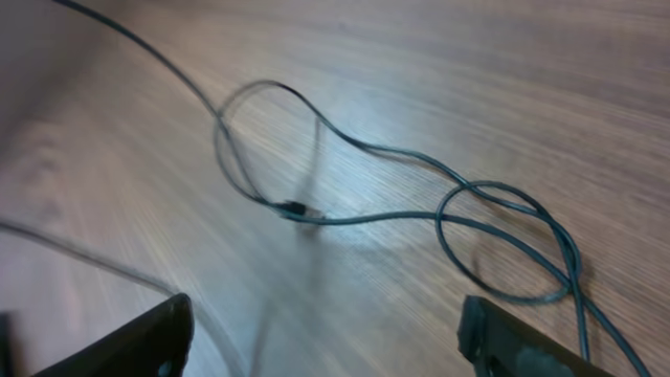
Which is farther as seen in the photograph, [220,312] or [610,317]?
[220,312]

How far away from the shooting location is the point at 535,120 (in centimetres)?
22.4

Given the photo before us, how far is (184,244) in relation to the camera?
328 mm

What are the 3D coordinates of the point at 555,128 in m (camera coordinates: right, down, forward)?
(0.144, -0.038, 0.217)

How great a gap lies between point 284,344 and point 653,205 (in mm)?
238

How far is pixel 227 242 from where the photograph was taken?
304mm

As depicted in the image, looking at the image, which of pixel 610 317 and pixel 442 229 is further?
pixel 442 229

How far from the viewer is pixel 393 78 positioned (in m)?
0.292

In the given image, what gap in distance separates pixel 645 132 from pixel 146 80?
0.564 meters

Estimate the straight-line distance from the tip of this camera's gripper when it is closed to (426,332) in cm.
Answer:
13.5

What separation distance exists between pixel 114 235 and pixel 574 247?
0.433 m

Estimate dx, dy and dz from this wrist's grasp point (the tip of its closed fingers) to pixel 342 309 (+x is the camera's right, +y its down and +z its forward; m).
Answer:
(0.008, 0.049, 0.138)

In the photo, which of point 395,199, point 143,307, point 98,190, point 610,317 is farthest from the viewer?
point 98,190

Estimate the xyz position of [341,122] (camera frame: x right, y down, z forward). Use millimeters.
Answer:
(9, -58, 299)

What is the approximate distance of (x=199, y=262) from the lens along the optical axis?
1.018 ft

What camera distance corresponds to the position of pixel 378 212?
0.820 ft

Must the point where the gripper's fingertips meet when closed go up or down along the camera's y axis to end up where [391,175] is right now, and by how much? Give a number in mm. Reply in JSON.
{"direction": "up", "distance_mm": 44}

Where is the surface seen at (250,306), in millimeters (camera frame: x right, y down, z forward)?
(-64, 94, 267)

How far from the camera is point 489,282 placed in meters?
0.200

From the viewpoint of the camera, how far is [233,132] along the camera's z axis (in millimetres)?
360

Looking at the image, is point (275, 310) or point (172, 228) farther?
point (172, 228)

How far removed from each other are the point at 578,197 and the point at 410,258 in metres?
0.104

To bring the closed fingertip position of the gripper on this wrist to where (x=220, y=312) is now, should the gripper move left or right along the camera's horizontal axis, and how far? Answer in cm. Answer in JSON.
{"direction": "left", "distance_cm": 9.1}

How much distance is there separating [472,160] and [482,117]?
0.034 meters

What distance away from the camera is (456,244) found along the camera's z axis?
216 mm

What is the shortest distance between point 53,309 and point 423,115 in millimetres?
453

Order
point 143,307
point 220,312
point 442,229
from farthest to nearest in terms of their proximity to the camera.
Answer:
point 143,307 > point 220,312 > point 442,229
